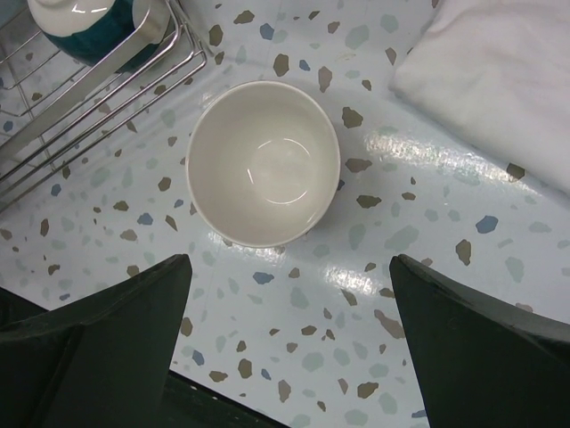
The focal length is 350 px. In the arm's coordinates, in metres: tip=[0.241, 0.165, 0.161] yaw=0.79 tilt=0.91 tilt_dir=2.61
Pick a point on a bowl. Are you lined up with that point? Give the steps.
Bowl: pixel (264, 155)
Spot straight below the gripper: (345, 240)
Offset right in the picture: about -0.070 m
Offset up in the picture: about 0.074 m
Picture right, in the arm's axes = (cos(yaw), sin(yaw)) = (cos(0.79), sin(0.79)) = (0.704, 0.710)
Picture up, in the arm's axes = (-sin(yaw), cos(yaw)) = (-0.710, 0.704)
Move = offset right * picture right + offset up * picture up = -0.070 * (0.704, 0.710) + 0.074 * (-0.710, 0.704) = (-0.102, 0.002) m
Target = tip + move = (0.241, 0.165) + (-0.102, 0.002) = (0.139, 0.167) m
Length of the move = sqrt((-0.102)^2 + 0.002^2) = 0.102 m
Lined up (within 0.02 m)? 0.102 >= 0.02, so no
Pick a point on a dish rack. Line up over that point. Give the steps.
Dish rack: pixel (82, 134)
Spot straight below the gripper: (345, 240)
Offset right in the picture: about -0.230 m
Offset up in the picture: about 0.094 m
Picture right, in the arm's axes = (cos(yaw), sin(yaw)) = (cos(0.79), sin(0.79)) = (0.704, 0.710)
Picture up, in the arm's axes = (-sin(yaw), cos(yaw)) = (-0.710, 0.704)
Move = offset right * picture right + offset up * picture up = -0.230 * (0.704, 0.710) + 0.094 * (-0.710, 0.704) = (-0.229, -0.097) m
Target = tip + move = (0.241, 0.165) + (-0.229, -0.097) = (0.012, 0.068) m
Length of the move = sqrt((-0.229)^2 + (-0.097)^2) = 0.249 m
Lined up before the move (within 0.02 m)? 0.249 >= 0.02, so no
